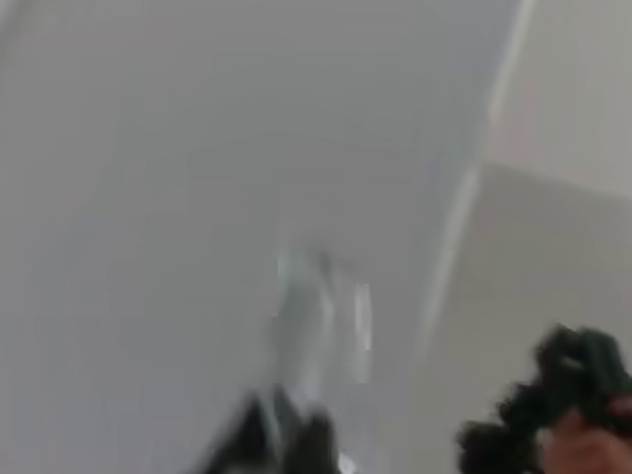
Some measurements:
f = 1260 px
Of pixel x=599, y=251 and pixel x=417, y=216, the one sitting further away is pixel x=599, y=251.
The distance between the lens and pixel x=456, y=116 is 98.1 centimeters.
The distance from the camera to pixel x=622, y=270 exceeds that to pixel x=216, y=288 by 103.3 centimeters.
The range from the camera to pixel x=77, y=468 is 85.8 centimeters.
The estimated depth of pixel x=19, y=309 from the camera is 90.3 centimeters.
